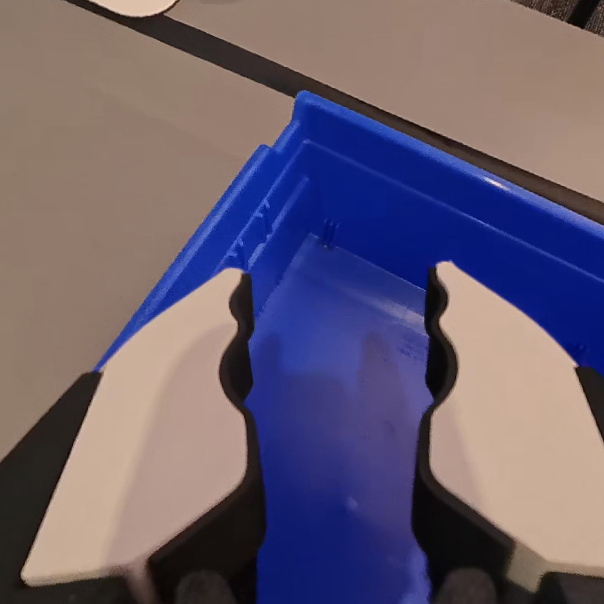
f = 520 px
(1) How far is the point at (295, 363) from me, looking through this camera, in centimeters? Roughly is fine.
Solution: 29 centimeters.
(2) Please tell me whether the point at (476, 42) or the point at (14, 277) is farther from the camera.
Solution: The point at (476, 42).
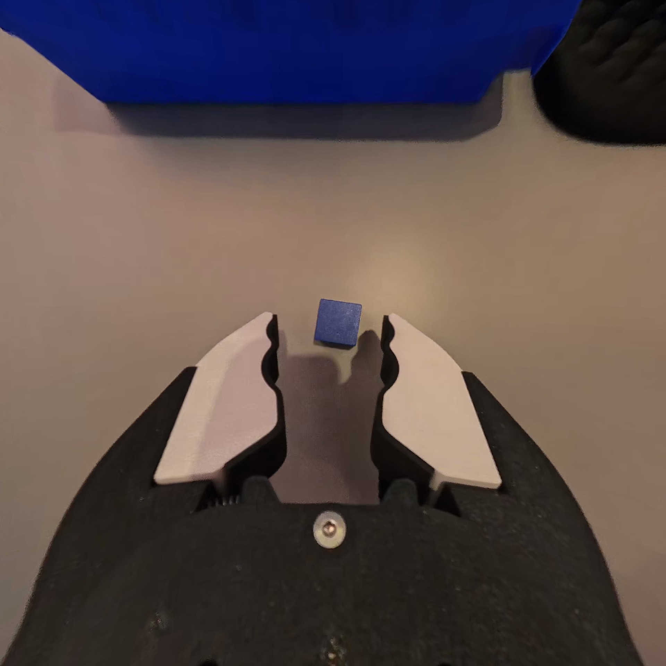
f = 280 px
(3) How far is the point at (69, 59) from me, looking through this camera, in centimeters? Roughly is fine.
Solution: 16 centimeters.
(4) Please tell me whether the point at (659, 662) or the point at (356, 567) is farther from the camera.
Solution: The point at (659, 662).
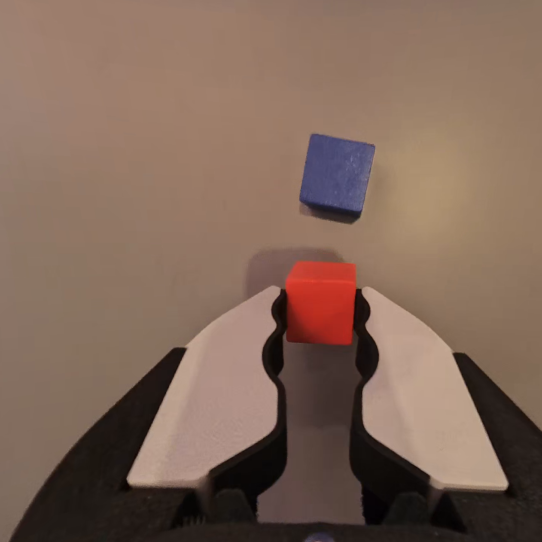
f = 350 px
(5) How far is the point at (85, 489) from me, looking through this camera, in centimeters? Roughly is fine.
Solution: 6 centimeters.
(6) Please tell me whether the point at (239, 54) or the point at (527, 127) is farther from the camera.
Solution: The point at (239, 54).
